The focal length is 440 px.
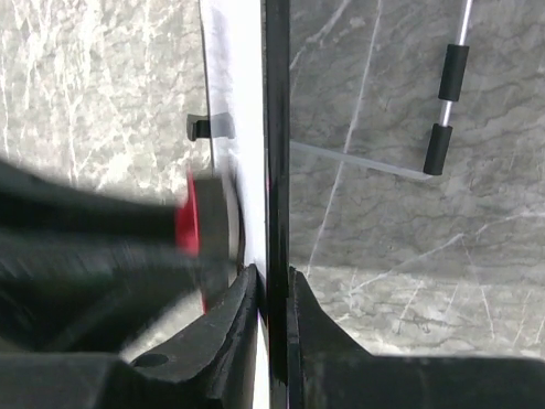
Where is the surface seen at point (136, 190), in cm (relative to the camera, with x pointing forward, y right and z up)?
(41.5, -12.8, 1.3)

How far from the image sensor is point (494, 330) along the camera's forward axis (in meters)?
0.250

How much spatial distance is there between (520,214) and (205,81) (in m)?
0.222

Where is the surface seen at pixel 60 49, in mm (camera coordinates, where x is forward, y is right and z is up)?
(414, -197, 144)

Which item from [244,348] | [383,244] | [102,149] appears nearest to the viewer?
[244,348]

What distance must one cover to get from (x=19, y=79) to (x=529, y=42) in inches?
18.80

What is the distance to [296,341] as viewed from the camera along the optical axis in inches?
3.28

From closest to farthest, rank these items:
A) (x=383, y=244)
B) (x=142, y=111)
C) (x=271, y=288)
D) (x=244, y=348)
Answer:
(x=244, y=348) < (x=271, y=288) < (x=383, y=244) < (x=142, y=111)

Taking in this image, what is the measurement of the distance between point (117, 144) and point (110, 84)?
0.054m

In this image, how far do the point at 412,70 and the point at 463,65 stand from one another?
0.089 feet

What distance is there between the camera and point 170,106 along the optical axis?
13.87 inches

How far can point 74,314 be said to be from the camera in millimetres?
171

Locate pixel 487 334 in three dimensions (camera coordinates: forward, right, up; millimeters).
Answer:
(254, 131, -79)

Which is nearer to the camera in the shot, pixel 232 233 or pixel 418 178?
pixel 232 233

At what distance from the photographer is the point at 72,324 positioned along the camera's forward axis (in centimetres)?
17.2

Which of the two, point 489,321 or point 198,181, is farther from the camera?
point 489,321

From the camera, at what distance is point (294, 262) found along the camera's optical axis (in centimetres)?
32.8

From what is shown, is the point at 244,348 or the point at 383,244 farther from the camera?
the point at 383,244

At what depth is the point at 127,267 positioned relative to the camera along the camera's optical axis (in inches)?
6.57

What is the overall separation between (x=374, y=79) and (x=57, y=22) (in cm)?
31.0

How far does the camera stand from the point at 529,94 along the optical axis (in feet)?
0.675

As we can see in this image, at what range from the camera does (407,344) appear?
0.949ft

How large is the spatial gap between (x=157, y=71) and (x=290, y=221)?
0.159 m
